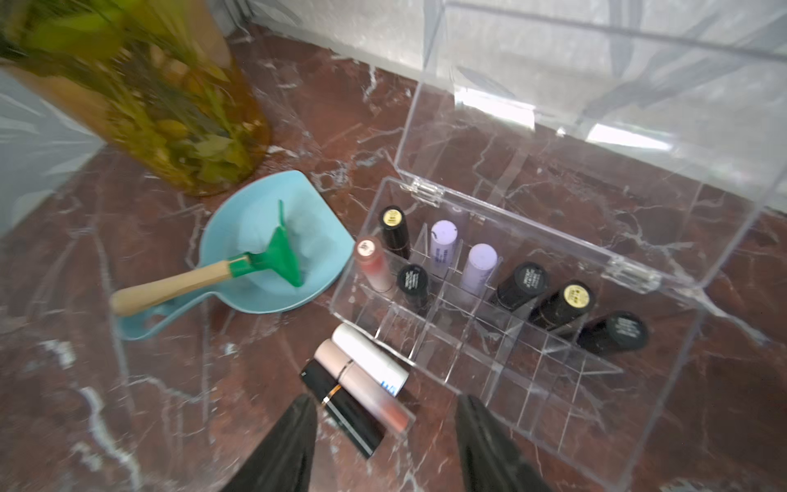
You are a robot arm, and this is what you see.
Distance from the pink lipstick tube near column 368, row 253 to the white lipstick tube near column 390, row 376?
~9.9 cm
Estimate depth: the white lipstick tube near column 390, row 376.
21.5 cm, roughly.
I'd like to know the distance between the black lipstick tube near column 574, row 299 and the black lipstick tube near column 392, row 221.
Just about 11.8 cm.
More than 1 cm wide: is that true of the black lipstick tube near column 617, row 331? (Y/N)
Y
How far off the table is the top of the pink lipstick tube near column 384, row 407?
Its top is 1.9 cm up.
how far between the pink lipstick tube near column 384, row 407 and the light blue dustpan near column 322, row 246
I'd say 15.1 cm.
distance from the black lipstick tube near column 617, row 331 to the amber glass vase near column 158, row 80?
roughly 40.8 cm
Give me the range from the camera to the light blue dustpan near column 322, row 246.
Roughly 28.5 cm from the viewpoint.
